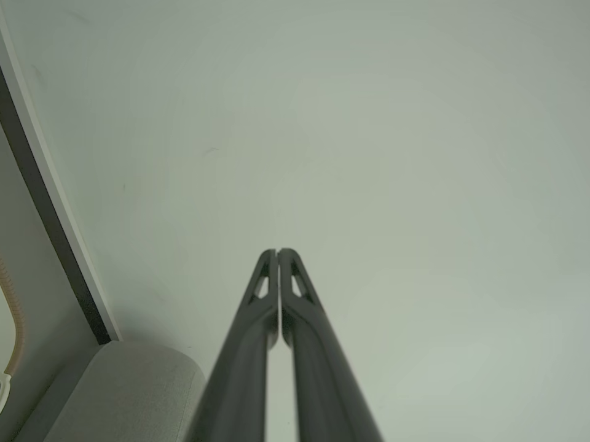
**Estimate depth: the surface at (49, 101).**
Around 0.485m

**Less than 1m from the camera: is that where the surface at (120, 183) is? Return a boolean.**
True

**Tell me the distance from the camera to the surface at (369, 226).**
Around 0.634m

**What's the range from the camera to the surface at (55, 142)?**
Around 0.518m

**What's the z-distance of the surface at (424, 173) from the camera?**
Around 0.584m

**Ranking the surface at (549, 304) and the surface at (47, 115) by distance from the camera, which comes out farther?**
The surface at (549, 304)

**Roughly how far is the surface at (120, 183) from the surface at (47, 115) in the actual scene?**
Around 0.165m

**Please estimate how far the surface at (549, 304) lies from the surface at (424, 173).**
Around 0.494m

